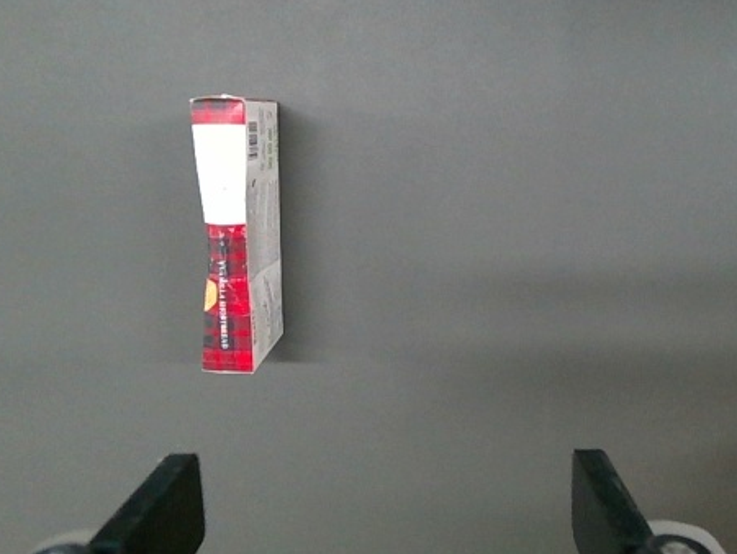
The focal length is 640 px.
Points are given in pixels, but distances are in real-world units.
Question: How far apart, point to point, are point 726,435 and point 565,131? Reply in plain English.
Answer: The 3D distance between point 726,435 and point 565,131 comes to 323 millimetres.

Question: Between point 130,146 and point 619,515, what's closest to the camera? Reply in plain English.
Answer: Measured from the camera, the closer of point 130,146 and point 619,515 is point 619,515.

Question: What distance separates point 726,435 from the camera? Reply in plain English.
Answer: Relative to the camera, point 726,435 sits at a depth of 568 millimetres.

Question: Length of the straight line joining point 130,146 and point 633,74? Reply in plain English.
Answer: Straight-line distance, point 130,146 to point 633,74: 421 millimetres.

Question: Compute the depth of point 633,74 in camera coordinates. Reply in plain English.
Answer: Point 633,74 lies at roughly 495 millimetres from the camera.

Question: Give the depth of point 361,228 relative to the camera. Reply in plain English.
Answer: Measured from the camera, point 361,228 is 551 millimetres away.

Question: Between point 361,228 and point 619,515, what's the distance? Reply in plain English.
Answer: The actual distance between point 361,228 and point 619,515 is close to 454 millimetres.

